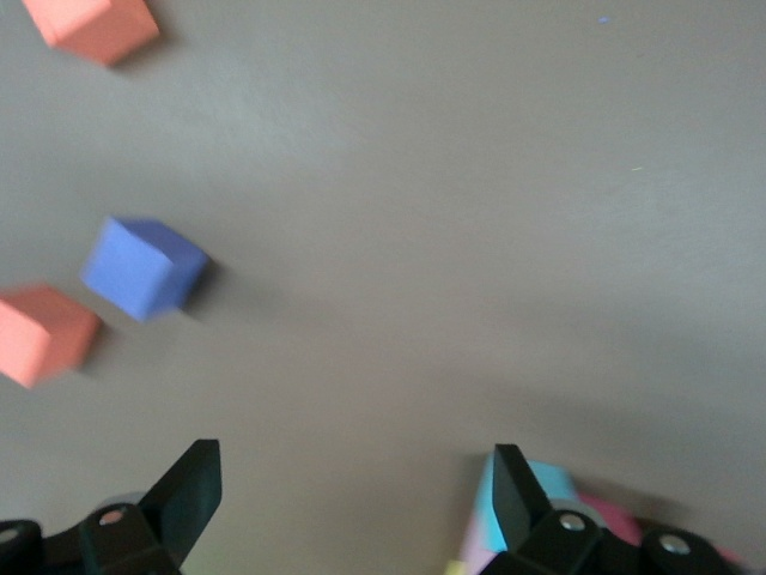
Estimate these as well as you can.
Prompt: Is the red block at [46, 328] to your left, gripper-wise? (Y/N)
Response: Y

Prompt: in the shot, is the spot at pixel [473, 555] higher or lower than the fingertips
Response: The spot at pixel [473, 555] is lower in the shot.

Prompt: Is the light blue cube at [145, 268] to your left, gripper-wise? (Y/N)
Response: Y

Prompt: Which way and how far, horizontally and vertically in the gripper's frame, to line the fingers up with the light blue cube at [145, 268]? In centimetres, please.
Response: The gripper should go 18.5 centimetres left and 6.3 centimetres up.

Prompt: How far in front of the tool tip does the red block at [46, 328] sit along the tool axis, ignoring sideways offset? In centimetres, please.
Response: Roughly 23.4 centimetres ahead of the tips.

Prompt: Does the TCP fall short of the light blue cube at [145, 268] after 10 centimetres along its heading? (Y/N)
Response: Y

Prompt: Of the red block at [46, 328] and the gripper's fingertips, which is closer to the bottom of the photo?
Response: The gripper's fingertips are closer to the bottom edge than the red block at [46, 328].

